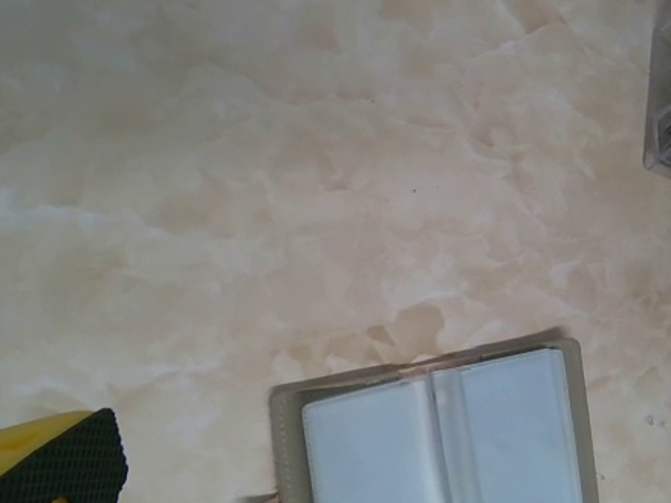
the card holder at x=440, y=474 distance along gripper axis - 123 millimeters.
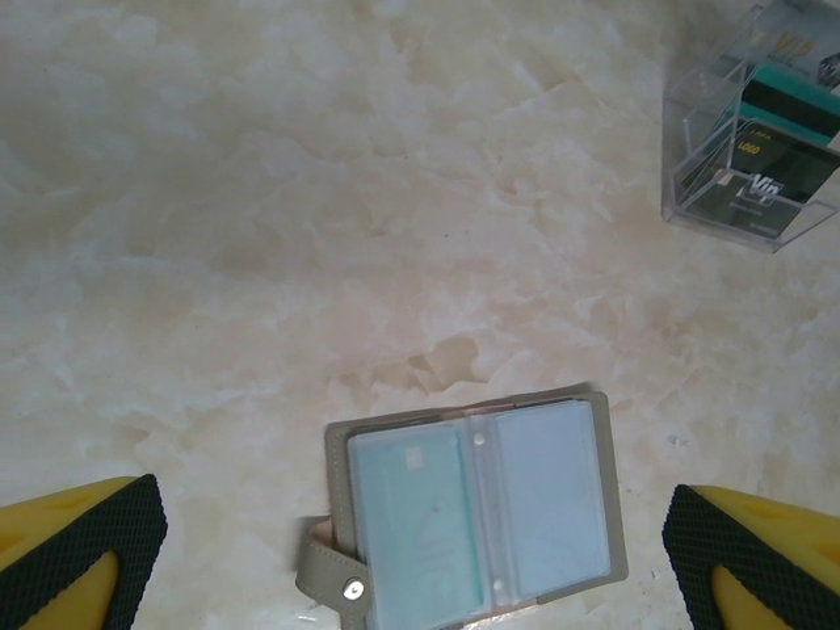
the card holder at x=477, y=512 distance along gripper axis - 118 millimeters.
